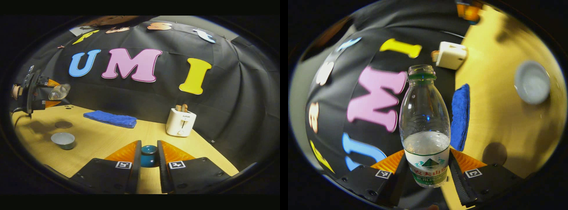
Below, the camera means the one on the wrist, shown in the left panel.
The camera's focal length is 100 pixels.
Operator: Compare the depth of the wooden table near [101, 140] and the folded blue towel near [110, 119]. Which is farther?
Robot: folded blue towel
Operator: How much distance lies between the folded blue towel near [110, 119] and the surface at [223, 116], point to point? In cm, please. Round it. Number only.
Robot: 78
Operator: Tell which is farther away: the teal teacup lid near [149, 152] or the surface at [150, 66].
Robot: surface at [150, 66]
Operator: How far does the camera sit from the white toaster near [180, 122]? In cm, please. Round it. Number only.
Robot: 41
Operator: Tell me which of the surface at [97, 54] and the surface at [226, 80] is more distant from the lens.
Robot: surface at [97, 54]
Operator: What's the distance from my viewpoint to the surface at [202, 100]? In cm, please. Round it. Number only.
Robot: 51
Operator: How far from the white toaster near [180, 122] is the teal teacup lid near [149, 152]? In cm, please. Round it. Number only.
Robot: 34
